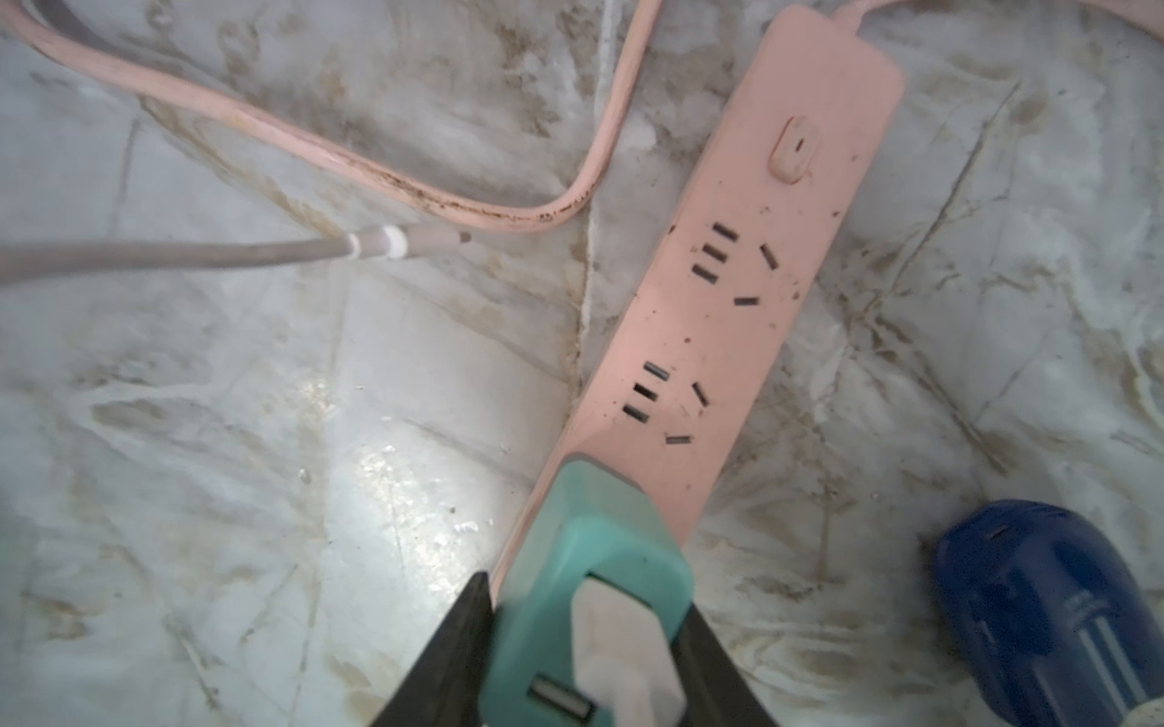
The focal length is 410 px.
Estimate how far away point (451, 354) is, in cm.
13.9
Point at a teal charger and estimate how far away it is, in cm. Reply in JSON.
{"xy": [596, 534], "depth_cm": 7.3}
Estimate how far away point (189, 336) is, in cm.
13.3
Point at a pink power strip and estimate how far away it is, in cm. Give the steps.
Position in the image: (701, 334)
Opposite edges: (636, 292), (773, 361)
Apparent size = √((773 − 636)² + (361 − 292)²) = 153 px
Real size ≈ 4.4 cm
Distance = focal length × real size / apparent size = 410 × 4.4 / 153 = 11.8 cm
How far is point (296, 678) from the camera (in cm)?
13.7
